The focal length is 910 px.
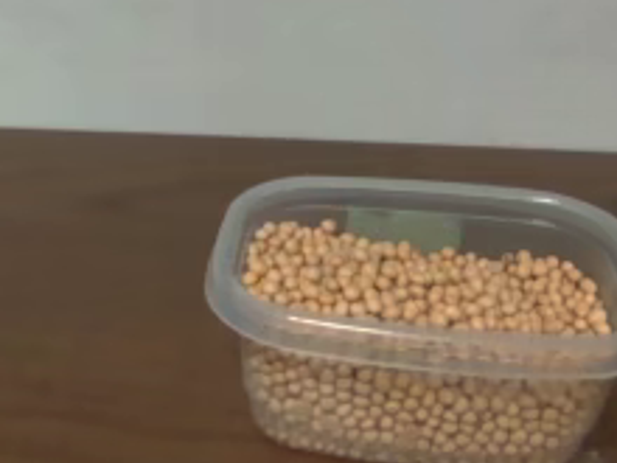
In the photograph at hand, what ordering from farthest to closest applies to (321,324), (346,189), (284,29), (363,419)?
(284,29) → (346,189) → (363,419) → (321,324)

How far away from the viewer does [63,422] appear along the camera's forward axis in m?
0.358

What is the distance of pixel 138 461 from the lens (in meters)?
0.342

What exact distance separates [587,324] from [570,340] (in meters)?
0.045

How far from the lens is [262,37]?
59.4 cm

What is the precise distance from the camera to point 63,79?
1.985 feet

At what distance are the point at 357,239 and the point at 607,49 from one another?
0.955ft

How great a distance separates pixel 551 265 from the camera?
38.2 centimetres

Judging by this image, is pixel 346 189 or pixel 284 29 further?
pixel 284 29

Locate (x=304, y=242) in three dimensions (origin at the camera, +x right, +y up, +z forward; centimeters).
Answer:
(-0.3, -0.5, 37.8)

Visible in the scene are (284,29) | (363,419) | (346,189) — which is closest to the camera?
(363,419)

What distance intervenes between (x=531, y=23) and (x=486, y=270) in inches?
10.36

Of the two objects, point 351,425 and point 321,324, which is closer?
point 321,324

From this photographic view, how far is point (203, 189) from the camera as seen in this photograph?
0.553 m

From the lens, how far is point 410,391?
0.322m

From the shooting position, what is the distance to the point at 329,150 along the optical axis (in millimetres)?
612

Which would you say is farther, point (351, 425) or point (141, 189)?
point (141, 189)

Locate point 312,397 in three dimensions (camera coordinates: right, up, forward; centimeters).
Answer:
(0.1, -6.0, 33.1)

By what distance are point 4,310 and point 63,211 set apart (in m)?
0.104

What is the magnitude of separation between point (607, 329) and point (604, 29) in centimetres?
30.2

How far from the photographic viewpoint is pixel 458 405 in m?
0.324

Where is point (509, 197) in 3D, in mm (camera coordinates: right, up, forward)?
(82, 13, 399)

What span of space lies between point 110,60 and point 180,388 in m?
0.291
